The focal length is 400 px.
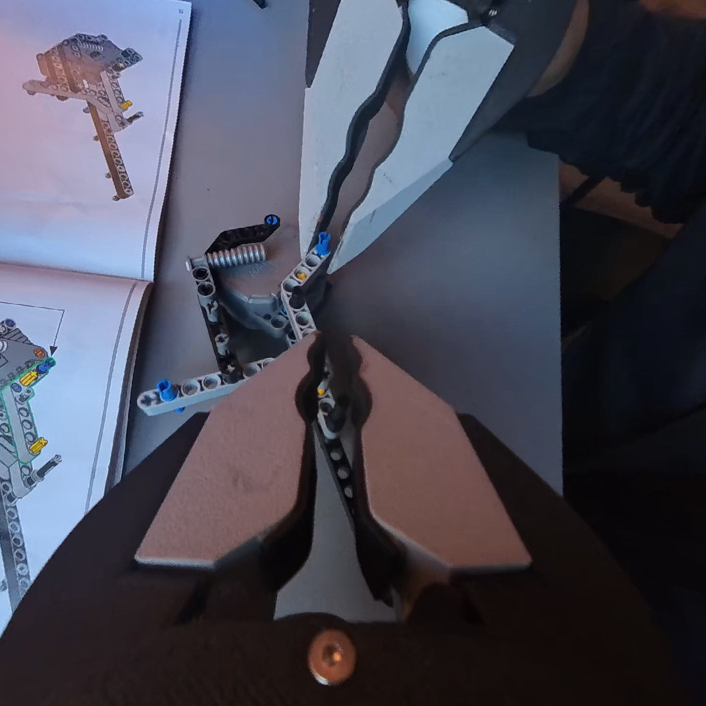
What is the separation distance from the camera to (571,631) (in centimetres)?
5.5

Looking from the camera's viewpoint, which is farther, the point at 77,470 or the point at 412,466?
the point at 77,470

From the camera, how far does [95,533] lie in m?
0.065

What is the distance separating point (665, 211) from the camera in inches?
12.68

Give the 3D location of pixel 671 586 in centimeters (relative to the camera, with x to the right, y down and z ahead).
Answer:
(14.0, 10.4, 17.8)

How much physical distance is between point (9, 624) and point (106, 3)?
32.7 cm

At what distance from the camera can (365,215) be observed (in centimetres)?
16.3

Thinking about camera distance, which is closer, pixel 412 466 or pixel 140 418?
pixel 412 466

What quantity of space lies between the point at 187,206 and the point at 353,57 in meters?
0.111

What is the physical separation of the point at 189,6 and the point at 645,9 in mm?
267

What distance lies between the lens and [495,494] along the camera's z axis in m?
0.075

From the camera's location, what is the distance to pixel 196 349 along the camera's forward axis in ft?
0.618

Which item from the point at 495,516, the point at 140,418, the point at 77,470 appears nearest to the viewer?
the point at 495,516

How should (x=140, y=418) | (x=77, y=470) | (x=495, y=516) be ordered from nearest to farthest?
(x=495, y=516), (x=77, y=470), (x=140, y=418)

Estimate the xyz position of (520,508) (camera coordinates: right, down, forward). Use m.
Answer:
(0.030, 0.029, 0.073)

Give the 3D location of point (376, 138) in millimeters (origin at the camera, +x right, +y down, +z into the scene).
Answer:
(14, -134, 264)

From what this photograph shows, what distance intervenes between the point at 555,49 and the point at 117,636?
0.653 feet

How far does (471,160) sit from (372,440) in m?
0.249

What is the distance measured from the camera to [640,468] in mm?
212

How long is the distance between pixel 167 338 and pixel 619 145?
1.012ft

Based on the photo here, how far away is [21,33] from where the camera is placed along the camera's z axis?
0.225m

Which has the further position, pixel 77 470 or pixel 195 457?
pixel 77 470

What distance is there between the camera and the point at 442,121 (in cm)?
15.5
